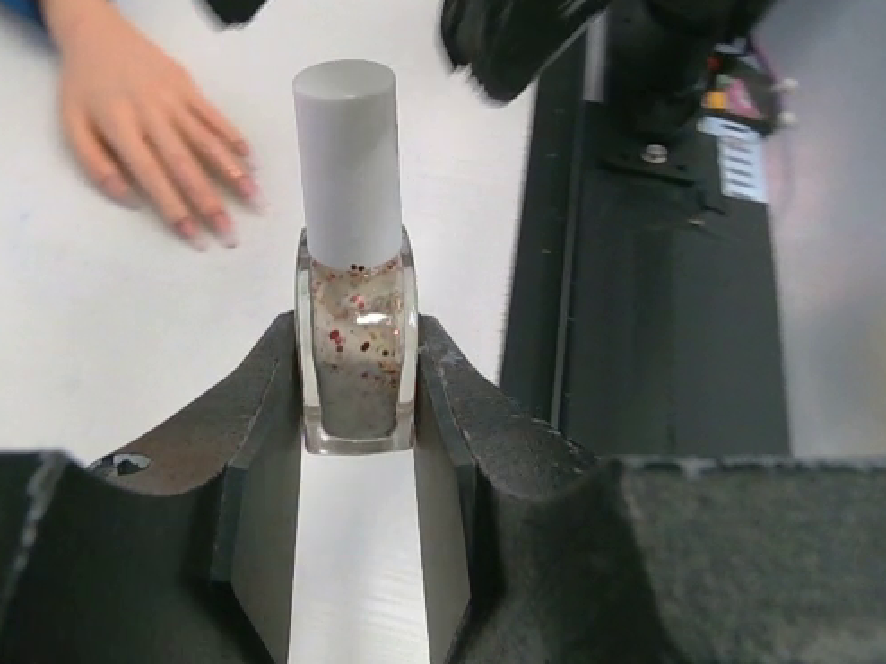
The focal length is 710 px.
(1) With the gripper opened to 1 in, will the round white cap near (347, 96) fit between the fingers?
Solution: Yes.
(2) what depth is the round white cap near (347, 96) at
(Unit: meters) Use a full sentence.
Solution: The range from the camera to the round white cap near (347, 96) is 0.100 m.
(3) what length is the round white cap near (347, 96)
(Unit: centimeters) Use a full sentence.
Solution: Tip to tip, the round white cap near (347, 96) measures about 3.2 cm.
